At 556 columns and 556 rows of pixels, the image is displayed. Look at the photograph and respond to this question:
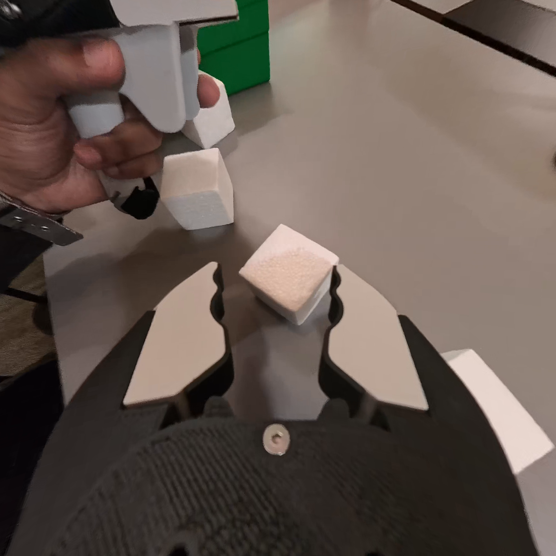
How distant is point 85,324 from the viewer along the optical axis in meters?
0.206

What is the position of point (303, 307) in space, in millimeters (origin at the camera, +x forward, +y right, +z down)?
(150, 17, 19)

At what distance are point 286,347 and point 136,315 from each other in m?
0.134

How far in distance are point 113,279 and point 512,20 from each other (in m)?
0.590

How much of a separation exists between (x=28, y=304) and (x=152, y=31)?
143.6 cm

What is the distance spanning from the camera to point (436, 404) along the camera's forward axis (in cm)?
6.2

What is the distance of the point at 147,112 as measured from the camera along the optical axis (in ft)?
0.436

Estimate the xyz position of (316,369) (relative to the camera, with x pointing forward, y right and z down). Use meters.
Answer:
(0.173, 0.029, 0.068)

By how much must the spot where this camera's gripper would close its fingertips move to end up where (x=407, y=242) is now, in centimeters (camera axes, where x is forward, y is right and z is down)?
(6.0, 11.4, -2.4)

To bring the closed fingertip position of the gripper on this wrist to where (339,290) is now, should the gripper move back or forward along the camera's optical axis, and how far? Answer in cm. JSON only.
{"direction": "back", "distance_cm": 4.1}

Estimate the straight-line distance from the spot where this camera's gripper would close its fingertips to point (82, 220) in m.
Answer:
0.245

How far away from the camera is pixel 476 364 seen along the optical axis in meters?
0.122

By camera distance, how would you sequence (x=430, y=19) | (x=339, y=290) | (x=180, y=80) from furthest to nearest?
1. (x=430, y=19)
2. (x=180, y=80)
3. (x=339, y=290)

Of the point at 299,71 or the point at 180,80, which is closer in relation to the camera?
the point at 180,80

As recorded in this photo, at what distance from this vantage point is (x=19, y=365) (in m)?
0.955

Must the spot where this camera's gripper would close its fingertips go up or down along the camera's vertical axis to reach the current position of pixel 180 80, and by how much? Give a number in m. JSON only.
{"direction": "up", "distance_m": 0.099}

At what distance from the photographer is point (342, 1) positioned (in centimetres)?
38.1

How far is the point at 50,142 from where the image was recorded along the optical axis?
0.139 meters

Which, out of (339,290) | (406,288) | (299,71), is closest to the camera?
(339,290)

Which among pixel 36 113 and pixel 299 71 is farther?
pixel 299 71

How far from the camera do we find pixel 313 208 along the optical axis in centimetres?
23.0

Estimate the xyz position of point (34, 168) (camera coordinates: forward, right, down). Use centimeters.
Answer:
(14.4, -15.0, -6.8)

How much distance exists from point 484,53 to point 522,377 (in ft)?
1.263

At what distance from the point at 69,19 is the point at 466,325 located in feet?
0.922

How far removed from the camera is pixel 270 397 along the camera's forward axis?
0.169m

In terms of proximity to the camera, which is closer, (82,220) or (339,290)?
(339,290)

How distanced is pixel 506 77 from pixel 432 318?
1.035 ft
